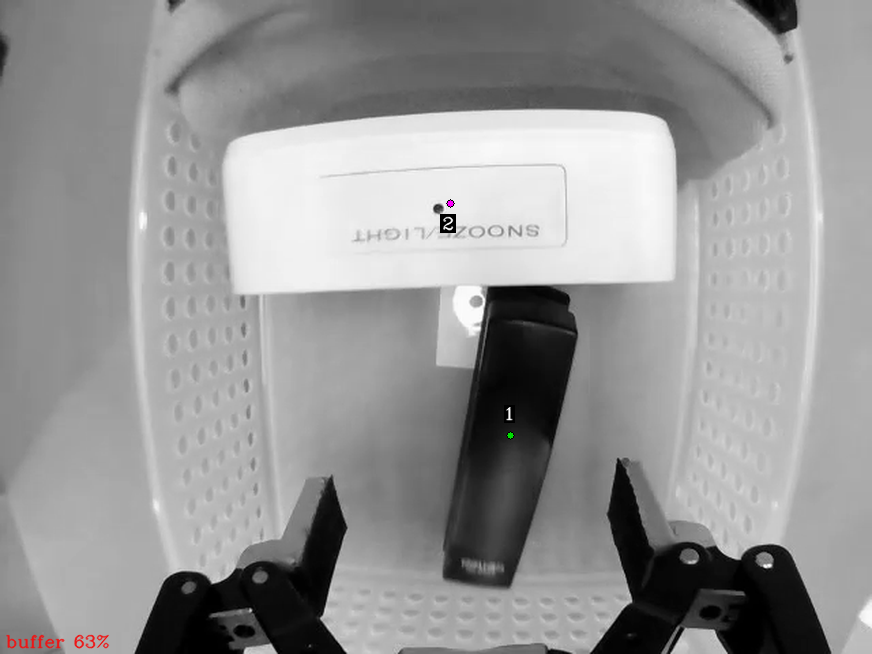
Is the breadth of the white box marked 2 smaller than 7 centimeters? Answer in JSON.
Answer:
{"answer": true}
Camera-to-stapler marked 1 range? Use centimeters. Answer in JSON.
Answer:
{"answer_cm": 16.3}
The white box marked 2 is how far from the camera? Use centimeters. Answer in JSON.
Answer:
{"answer_cm": 12.4}
